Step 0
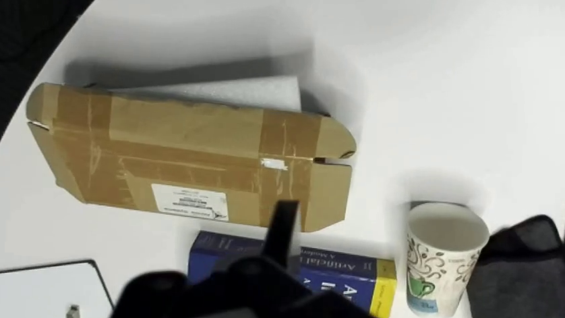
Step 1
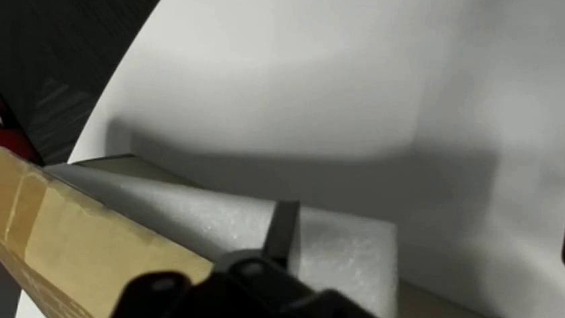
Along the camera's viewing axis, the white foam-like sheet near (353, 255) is 6.4 inches out.
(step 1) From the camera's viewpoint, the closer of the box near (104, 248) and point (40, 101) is the box near (104, 248).
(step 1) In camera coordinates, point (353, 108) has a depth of 9.2 inches.
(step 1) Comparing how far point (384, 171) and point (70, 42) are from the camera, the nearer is point (384, 171).
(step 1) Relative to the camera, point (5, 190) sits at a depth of 10.2 inches.
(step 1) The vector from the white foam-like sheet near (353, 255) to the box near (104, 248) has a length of 4.1 inches.
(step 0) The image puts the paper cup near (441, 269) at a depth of 19.8 inches.
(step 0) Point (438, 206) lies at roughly 22.0 inches from the camera.
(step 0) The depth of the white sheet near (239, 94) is 18.4 inches.
